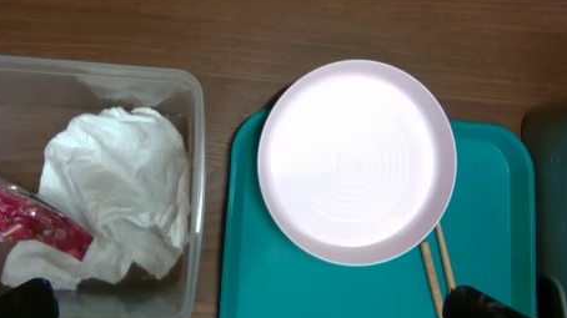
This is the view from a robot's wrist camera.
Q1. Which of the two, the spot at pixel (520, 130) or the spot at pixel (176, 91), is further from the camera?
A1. I'd go with the spot at pixel (520, 130).

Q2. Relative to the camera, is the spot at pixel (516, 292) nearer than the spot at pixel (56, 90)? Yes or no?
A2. no

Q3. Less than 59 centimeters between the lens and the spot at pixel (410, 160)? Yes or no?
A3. yes

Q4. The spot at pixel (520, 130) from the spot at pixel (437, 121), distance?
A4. Roughly 12.5 centimeters in a straight line.

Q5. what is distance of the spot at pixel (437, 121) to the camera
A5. I'd estimate 39.6 centimeters.

